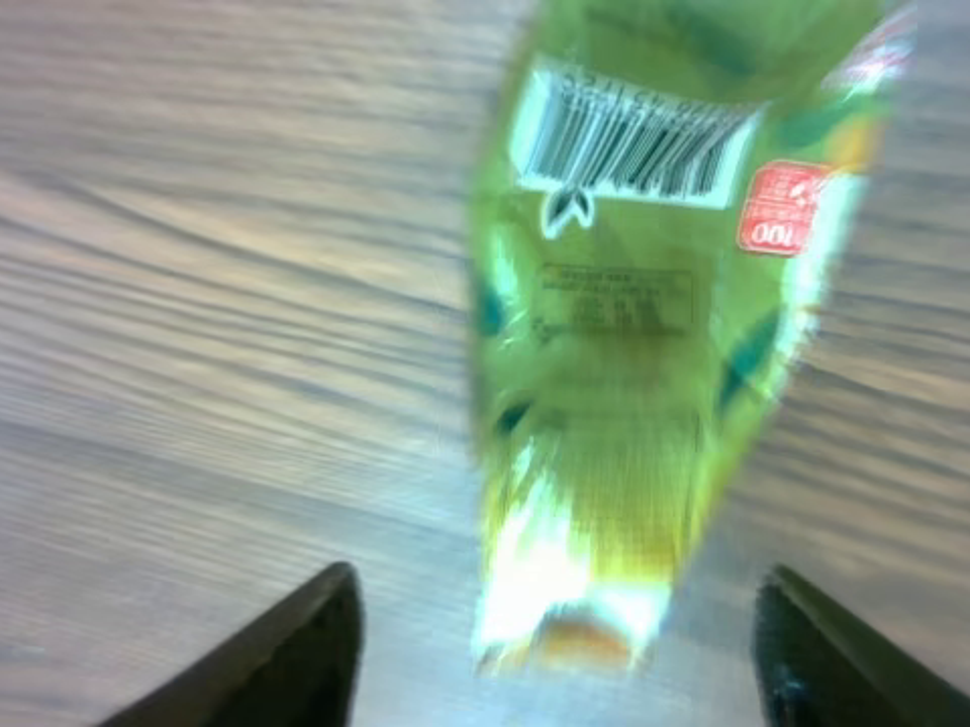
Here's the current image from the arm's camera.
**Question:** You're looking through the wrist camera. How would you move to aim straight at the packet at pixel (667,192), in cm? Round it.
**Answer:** Right by 2 cm, then up by 5 cm.

